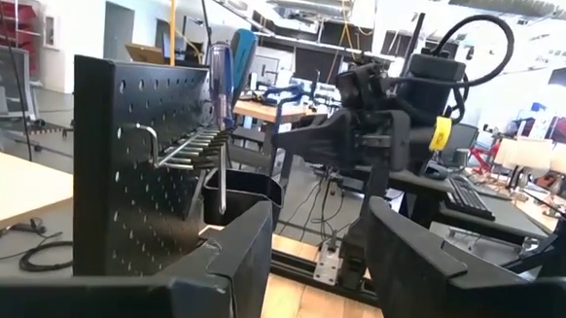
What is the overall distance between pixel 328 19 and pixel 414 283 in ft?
17.33

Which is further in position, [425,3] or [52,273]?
[425,3]

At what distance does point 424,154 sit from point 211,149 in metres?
0.25

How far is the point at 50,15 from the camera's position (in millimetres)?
4560

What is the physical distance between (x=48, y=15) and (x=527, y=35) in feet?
21.16

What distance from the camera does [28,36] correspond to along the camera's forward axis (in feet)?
14.88

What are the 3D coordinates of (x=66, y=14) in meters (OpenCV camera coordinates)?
(-3.135, -2.100, 4.621)

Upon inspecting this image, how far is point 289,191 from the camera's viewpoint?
324.4cm

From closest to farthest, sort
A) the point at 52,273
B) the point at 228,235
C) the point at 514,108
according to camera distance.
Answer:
1. the point at 228,235
2. the point at 52,273
3. the point at 514,108

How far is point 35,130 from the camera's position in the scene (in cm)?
382.7

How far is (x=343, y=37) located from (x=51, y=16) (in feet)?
13.98

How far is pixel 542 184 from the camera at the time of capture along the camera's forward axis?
242.8 centimetres

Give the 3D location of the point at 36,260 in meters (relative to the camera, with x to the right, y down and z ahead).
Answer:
(-1.418, 0.583, 1.826)

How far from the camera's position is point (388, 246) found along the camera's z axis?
8.4 centimetres

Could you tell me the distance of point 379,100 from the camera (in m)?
0.34

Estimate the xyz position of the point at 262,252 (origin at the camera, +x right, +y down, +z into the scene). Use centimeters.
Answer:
(-0.6, 2.5, 8.4)

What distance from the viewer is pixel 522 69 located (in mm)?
3887

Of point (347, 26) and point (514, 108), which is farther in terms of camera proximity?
point (347, 26)

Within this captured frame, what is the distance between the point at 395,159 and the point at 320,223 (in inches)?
103.92

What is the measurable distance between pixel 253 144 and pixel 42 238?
61.21 inches

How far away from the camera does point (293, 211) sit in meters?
2.86

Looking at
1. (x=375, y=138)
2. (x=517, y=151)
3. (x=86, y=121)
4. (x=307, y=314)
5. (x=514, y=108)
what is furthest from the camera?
(x=514, y=108)

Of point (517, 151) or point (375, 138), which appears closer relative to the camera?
point (375, 138)
